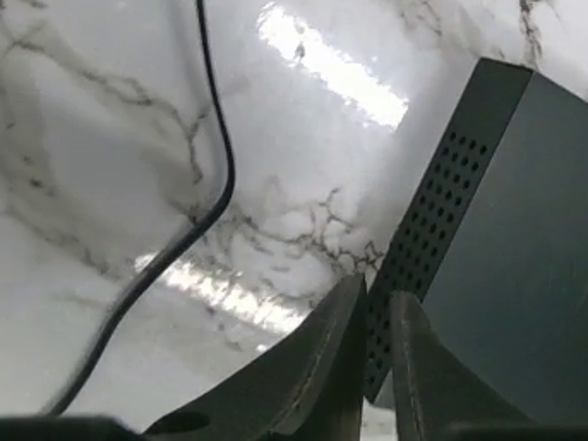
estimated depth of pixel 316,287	19cm.
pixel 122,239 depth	17cm.
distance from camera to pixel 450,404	8cm.
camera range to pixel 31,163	16cm.
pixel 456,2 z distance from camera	18cm.
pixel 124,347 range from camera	18cm.
